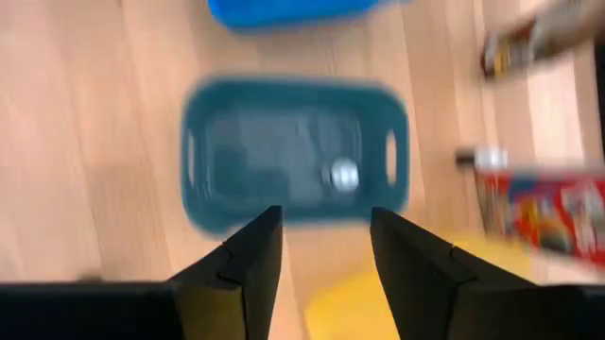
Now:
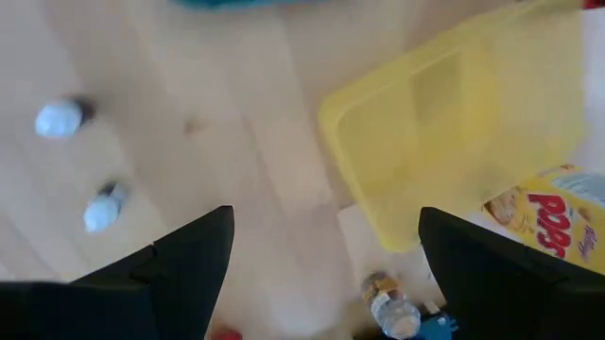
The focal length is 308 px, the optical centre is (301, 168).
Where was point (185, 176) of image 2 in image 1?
out of view
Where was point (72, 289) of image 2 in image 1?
on the gripper
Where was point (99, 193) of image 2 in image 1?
out of view
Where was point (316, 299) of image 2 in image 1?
out of view
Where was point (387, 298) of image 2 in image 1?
out of view
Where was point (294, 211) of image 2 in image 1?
out of view
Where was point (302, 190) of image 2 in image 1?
out of view
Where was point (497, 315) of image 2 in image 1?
on the gripper
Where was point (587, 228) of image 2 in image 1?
out of view
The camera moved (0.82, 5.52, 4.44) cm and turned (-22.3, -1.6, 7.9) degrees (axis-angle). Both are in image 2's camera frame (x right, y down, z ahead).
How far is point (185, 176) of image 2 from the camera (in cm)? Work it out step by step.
Match in image 1: out of view, so can't triangulate
Depth by eye ~ 24.3 cm
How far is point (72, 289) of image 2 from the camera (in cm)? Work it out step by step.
Match in image 1: it moves with the camera, so can't triangulate
Depth by eye ~ 4.1 cm
